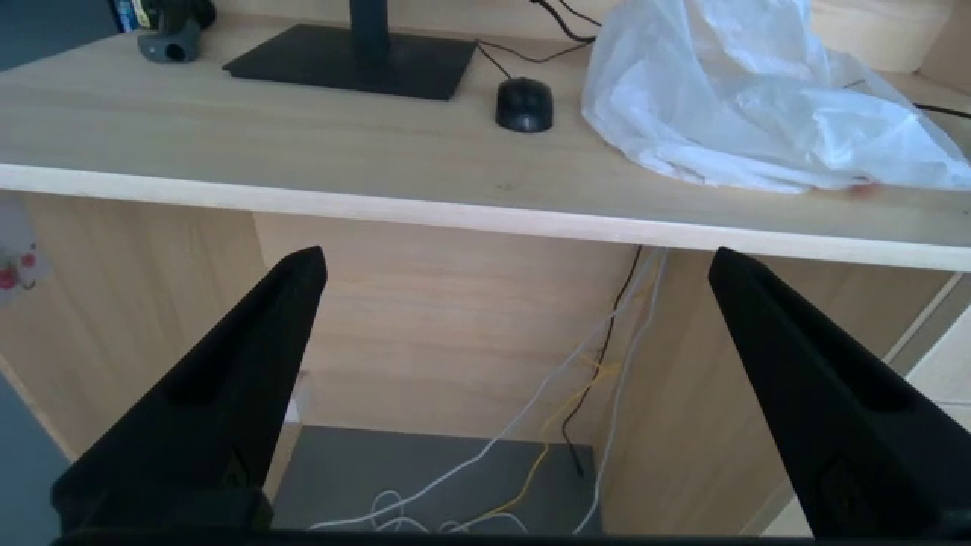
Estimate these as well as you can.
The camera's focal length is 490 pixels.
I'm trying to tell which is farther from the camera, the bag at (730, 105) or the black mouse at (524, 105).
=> The black mouse.
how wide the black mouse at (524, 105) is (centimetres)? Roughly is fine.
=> 5 centimetres.
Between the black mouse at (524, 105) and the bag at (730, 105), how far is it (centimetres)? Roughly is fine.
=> 15 centimetres.
